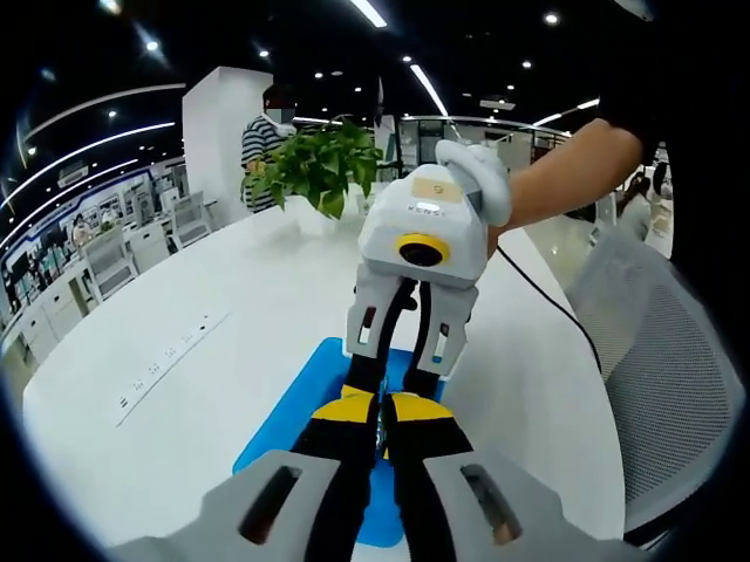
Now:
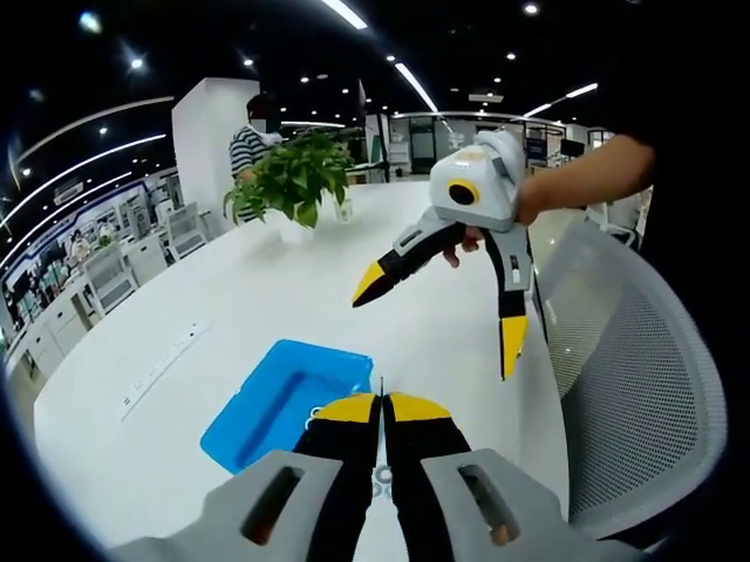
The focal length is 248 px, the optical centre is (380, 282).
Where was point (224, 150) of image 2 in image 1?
[235, 139]
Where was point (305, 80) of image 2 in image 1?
[319, 75]
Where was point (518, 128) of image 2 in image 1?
[526, 136]
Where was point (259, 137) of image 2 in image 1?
[274, 127]
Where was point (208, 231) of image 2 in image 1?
[213, 221]
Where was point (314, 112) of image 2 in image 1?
[325, 110]
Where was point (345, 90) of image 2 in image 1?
[357, 89]
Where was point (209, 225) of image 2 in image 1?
[214, 216]
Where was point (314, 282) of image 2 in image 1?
[345, 276]
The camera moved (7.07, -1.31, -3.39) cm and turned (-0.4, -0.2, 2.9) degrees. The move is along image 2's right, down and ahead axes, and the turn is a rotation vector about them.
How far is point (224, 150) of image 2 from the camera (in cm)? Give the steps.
Match in image 1: (235, 139)
Lens distortion: too large to triangulate
Depth by eye ~ 237.3 cm
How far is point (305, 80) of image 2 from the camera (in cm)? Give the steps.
Match in image 1: (319, 75)
Lens distortion: too large to triangulate
Depth by eye ~ 307.5 cm
